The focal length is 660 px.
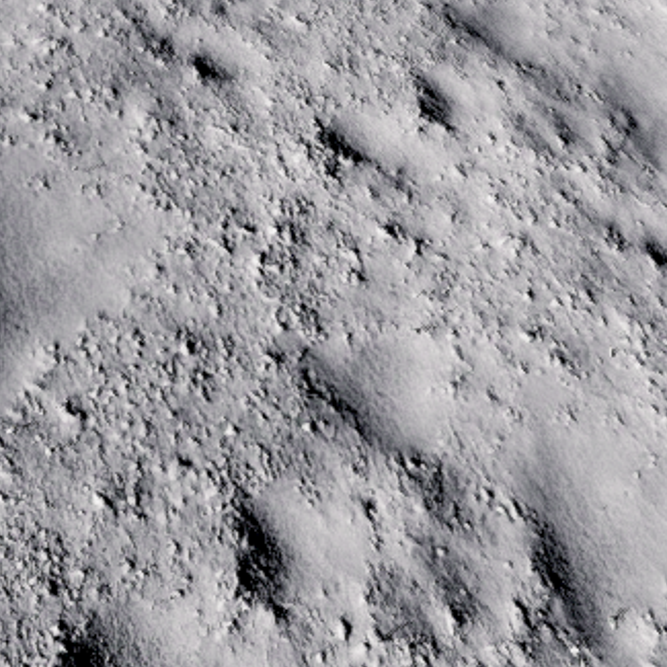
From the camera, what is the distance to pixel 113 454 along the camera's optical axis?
389 centimetres

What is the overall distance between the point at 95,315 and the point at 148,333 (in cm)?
37

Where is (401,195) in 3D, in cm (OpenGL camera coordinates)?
(53, 113, -536)

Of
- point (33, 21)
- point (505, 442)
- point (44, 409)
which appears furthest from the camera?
point (33, 21)

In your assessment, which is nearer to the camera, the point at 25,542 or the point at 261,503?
the point at 25,542

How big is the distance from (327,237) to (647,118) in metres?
3.60

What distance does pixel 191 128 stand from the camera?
515 cm

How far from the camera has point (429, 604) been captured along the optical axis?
411 centimetres

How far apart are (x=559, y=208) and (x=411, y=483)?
2787 mm

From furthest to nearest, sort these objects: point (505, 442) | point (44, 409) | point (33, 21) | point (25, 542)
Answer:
point (33, 21)
point (505, 442)
point (44, 409)
point (25, 542)

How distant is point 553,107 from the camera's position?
6208mm

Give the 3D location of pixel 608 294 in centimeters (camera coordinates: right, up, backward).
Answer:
(215, 33, -542)

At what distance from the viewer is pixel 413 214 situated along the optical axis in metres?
5.31

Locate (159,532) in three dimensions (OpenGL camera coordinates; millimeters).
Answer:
(-1025, -1148, -3795)

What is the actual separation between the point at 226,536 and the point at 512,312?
2697 mm

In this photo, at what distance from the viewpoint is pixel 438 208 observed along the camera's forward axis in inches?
212

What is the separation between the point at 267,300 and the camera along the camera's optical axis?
15.3 ft

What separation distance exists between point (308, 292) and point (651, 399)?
8.67 ft

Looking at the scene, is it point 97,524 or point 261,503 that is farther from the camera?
point 261,503

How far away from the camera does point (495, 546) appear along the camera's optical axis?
4.35 meters

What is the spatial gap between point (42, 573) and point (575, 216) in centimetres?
480

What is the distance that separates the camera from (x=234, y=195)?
498 cm
